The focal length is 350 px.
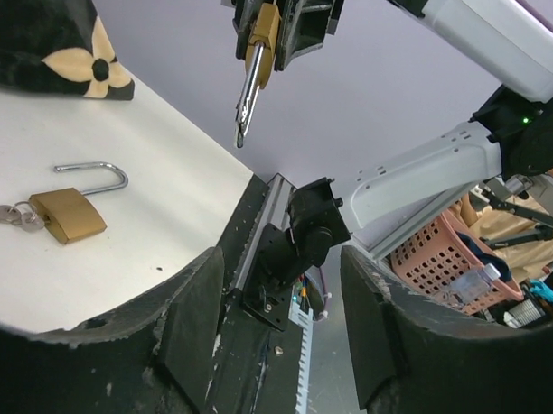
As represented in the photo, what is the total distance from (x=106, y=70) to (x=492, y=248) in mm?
1356

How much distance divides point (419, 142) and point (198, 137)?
0.441m

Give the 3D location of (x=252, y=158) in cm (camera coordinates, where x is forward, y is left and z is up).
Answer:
(77.6, 5.2, 10.7)

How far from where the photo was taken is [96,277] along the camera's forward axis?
0.332 meters

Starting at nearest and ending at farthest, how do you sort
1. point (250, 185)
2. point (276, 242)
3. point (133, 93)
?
point (276, 242)
point (133, 93)
point (250, 185)

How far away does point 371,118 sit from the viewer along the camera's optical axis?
700 mm

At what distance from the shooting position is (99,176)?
42.4cm

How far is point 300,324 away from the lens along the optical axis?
48.0cm

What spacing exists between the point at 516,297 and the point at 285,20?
2.801ft

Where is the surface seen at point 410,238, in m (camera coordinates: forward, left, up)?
(0.821, -0.317, -0.075)

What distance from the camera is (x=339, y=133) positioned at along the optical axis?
28.49 inches

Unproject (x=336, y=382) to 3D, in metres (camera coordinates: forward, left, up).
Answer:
(0.446, -0.077, -0.225)

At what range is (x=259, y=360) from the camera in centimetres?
38.9

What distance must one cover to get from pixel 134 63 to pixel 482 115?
0.635 meters

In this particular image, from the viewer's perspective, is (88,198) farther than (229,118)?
No

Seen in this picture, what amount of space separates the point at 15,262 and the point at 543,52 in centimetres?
51.2

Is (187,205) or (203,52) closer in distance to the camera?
(187,205)

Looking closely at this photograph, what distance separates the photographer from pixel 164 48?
27.12 inches

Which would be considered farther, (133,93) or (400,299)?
(133,93)

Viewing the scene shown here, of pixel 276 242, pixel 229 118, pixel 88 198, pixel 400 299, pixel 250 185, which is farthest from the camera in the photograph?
pixel 229 118

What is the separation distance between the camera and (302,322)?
0.483 meters

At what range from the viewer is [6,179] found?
34.0cm

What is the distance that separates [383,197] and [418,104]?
13.77 inches
